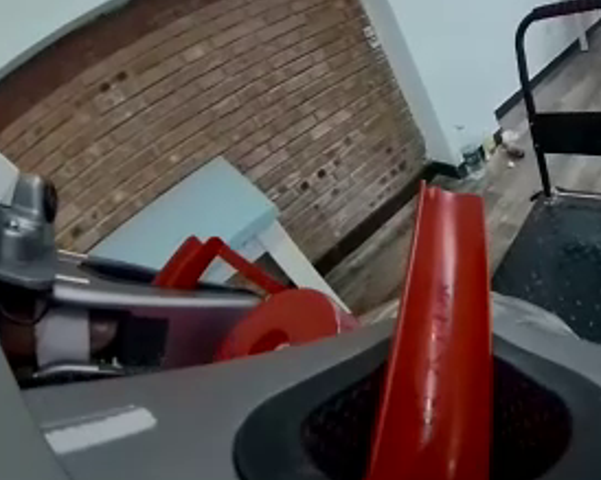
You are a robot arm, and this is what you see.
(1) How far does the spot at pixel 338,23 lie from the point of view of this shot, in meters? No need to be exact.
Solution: 1.30 meters
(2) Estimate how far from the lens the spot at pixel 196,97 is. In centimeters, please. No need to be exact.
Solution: 125 centimeters
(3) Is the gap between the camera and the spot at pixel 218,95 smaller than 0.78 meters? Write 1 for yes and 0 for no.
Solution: 0
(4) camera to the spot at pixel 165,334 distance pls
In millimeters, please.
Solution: 140 millimeters
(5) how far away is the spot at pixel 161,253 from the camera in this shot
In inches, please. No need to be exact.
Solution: 32 inches
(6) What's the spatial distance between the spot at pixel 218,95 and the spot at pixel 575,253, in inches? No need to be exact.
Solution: 54 inches
